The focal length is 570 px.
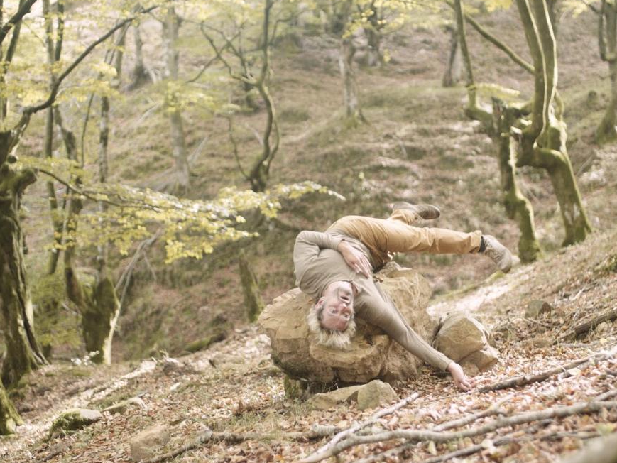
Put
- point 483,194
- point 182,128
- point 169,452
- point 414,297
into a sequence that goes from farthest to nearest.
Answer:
point 182,128
point 483,194
point 414,297
point 169,452

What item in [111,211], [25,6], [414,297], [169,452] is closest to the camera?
[169,452]

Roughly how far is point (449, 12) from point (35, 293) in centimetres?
1797

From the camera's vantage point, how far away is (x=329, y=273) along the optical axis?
5.44m

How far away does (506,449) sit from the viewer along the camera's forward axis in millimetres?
3047

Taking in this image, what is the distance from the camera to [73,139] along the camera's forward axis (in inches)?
579

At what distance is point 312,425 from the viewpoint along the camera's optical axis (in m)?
4.35

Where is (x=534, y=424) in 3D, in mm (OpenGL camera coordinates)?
(1306, -1115, -3254)

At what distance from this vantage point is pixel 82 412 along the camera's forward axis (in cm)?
720

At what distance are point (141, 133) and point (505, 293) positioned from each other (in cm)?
2041

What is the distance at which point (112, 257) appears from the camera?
20.3 meters

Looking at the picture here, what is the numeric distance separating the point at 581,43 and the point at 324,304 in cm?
2778

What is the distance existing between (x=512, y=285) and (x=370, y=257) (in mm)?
5143

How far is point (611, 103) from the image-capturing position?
17859 mm

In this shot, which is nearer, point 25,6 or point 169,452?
point 169,452

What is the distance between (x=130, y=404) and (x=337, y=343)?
375 cm

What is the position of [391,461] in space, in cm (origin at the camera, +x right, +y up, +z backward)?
(50, -137, -338)

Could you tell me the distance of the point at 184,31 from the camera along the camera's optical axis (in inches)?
1221

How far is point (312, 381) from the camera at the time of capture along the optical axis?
5.71 metres

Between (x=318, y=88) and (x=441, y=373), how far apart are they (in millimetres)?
22897

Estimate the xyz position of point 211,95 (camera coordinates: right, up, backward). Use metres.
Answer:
(-3.53, 4.99, -21.23)

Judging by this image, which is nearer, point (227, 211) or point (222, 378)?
point (222, 378)

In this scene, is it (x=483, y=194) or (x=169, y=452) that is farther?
(x=483, y=194)
